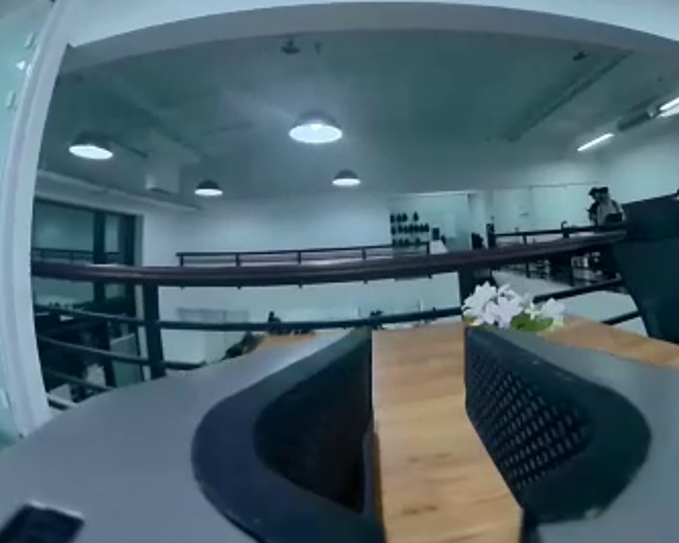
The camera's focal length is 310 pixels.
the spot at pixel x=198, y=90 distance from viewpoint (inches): 165.0
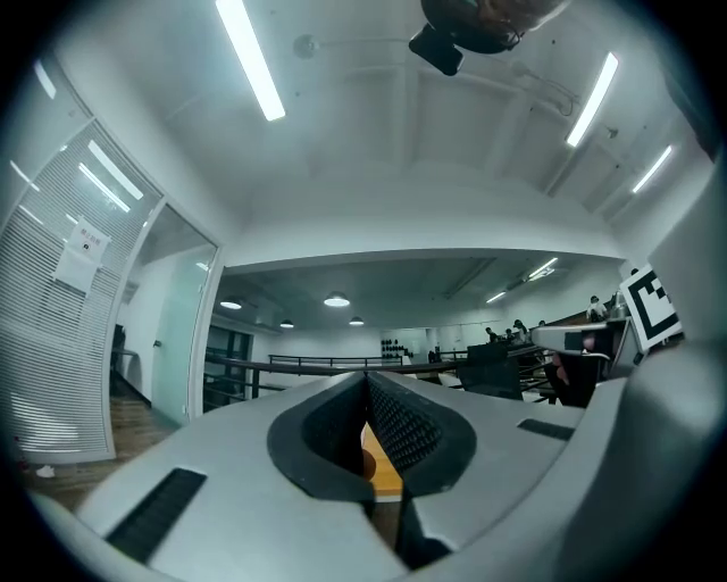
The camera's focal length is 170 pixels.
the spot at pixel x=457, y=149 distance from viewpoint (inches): 82.2
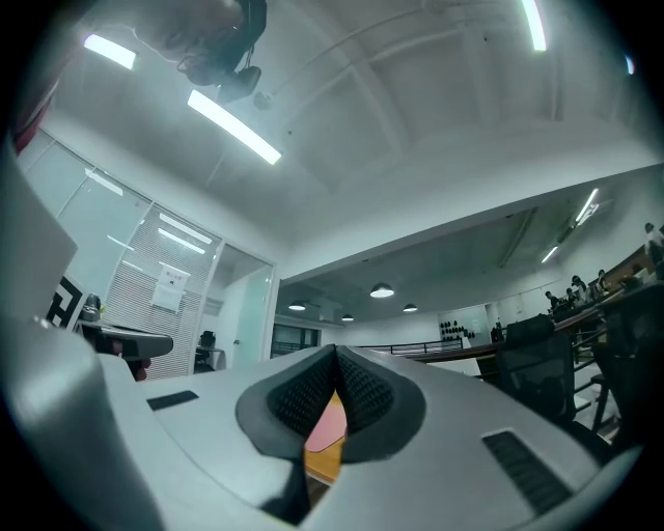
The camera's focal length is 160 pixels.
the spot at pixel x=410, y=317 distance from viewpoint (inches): 277.7
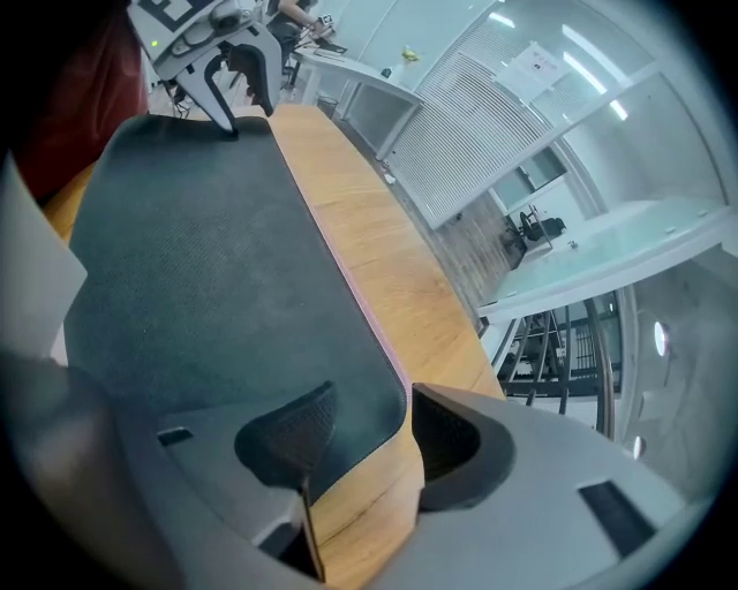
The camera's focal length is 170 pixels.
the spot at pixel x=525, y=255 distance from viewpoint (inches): 113.2
